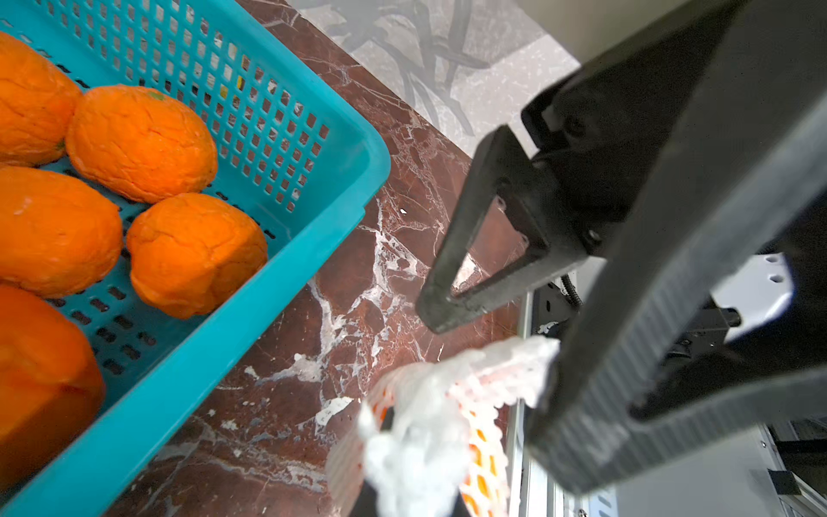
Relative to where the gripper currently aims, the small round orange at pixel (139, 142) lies 15 centimetres left and 7 centimetres up.
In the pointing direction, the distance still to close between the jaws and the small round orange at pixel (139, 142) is 11 centimetres.
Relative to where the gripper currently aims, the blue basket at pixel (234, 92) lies 12 centimetres left and 9 centimetres up.
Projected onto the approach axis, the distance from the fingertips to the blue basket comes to 16 centimetres.
